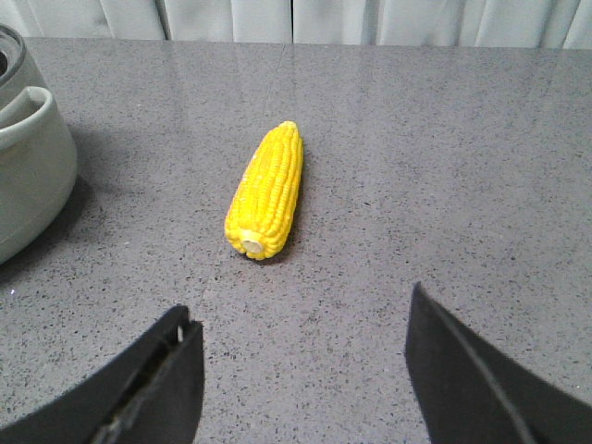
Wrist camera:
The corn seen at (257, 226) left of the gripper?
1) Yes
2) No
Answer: 1
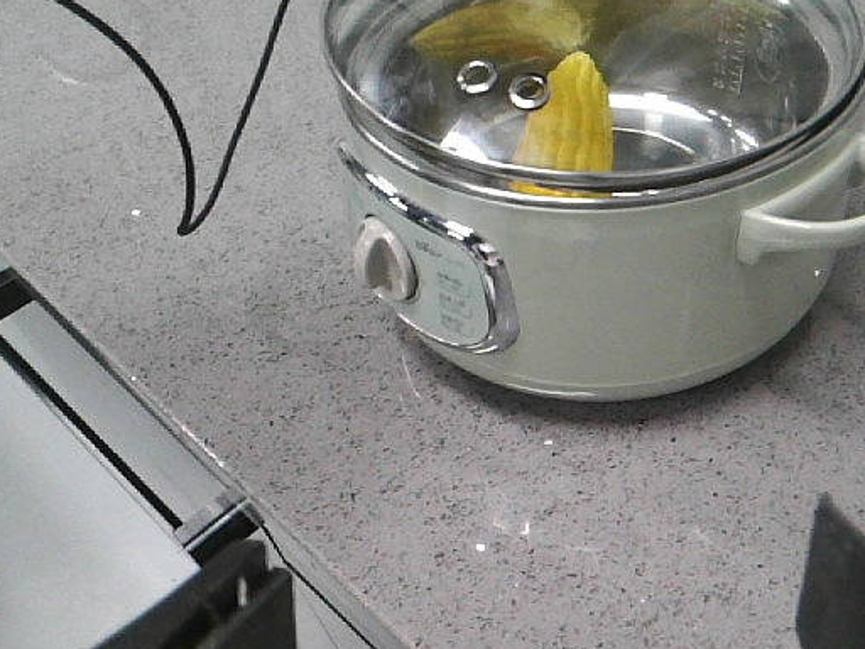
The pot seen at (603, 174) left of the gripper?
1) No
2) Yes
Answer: 1
